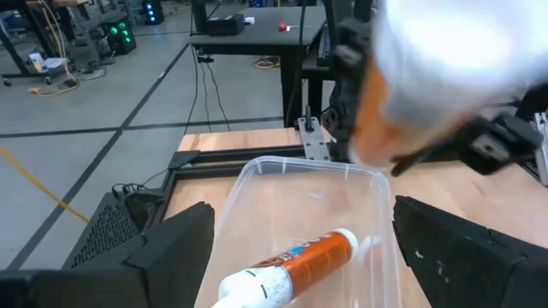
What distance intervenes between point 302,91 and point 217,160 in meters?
0.508

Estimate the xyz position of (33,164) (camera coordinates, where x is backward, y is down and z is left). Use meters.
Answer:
(-2.072, 0.060, 1.831)

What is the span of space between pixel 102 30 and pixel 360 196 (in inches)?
191.40

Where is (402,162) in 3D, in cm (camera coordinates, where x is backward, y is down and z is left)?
(-20.5, 0.5, -9.3)

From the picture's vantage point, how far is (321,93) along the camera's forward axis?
99.4 centimetres

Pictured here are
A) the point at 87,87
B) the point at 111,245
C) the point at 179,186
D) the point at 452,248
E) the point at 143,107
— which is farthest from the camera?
the point at 87,87

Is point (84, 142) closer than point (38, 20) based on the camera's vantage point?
Yes

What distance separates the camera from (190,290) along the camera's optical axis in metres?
0.083

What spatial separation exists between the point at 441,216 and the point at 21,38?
5.068 meters

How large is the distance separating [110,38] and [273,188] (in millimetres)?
4697

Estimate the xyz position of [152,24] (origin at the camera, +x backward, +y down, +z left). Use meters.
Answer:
(-5.222, -2.517, 2.341)

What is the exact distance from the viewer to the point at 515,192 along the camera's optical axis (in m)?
0.518

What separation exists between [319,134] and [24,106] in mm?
3585

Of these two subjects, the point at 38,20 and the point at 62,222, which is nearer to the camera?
the point at 62,222

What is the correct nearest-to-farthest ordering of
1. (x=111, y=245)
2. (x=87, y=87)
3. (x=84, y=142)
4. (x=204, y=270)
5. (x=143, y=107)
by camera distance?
(x=204, y=270)
(x=111, y=245)
(x=84, y=142)
(x=143, y=107)
(x=87, y=87)

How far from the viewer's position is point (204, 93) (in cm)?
294.0

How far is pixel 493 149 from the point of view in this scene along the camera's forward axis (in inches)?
8.90

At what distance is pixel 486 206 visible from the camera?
493mm

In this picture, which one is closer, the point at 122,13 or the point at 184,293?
the point at 184,293

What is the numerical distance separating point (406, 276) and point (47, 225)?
6.386 ft

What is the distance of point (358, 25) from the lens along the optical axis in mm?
244

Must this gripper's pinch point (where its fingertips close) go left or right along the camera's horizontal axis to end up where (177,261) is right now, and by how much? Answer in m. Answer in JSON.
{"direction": "left", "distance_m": 0.037}

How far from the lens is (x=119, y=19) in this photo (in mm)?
4062

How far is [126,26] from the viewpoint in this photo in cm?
412.4

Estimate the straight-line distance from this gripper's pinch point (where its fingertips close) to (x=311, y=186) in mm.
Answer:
295

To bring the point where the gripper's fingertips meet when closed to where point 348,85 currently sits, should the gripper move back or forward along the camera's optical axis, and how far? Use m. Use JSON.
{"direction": "forward", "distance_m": 0.168}

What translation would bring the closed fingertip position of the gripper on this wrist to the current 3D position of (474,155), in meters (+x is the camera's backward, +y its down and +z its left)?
(-0.132, -0.020, -0.165)
